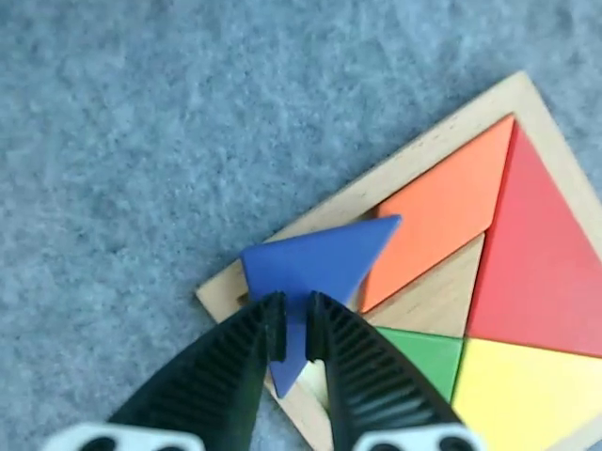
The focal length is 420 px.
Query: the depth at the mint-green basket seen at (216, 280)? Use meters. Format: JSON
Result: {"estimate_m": null}
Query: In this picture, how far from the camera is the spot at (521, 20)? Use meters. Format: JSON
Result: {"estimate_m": 0.13}
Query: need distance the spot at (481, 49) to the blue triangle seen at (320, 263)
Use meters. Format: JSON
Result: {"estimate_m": 0.08}
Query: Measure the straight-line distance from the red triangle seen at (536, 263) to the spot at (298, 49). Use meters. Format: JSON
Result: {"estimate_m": 0.10}
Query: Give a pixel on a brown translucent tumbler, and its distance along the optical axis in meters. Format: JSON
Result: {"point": null, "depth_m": null}
